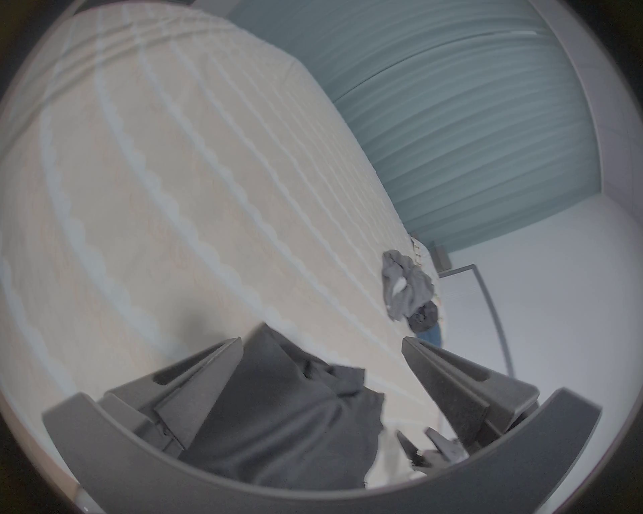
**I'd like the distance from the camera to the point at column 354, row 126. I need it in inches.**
45.5 inches

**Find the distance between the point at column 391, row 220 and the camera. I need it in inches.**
33.5 inches

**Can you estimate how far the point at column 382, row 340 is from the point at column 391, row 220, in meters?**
0.664 meters

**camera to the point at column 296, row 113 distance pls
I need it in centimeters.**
37.3 centimeters

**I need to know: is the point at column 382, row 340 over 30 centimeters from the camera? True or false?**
true

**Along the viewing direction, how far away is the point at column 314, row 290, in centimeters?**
23.6 centimeters

